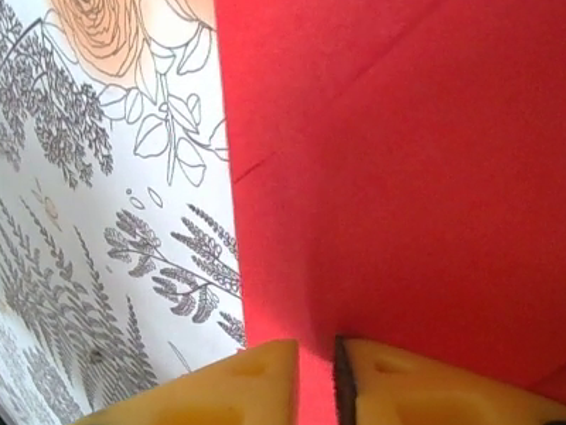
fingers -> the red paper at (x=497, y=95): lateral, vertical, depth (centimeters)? right: 1.8 cm; up: 5.2 cm; back: 1.3 cm
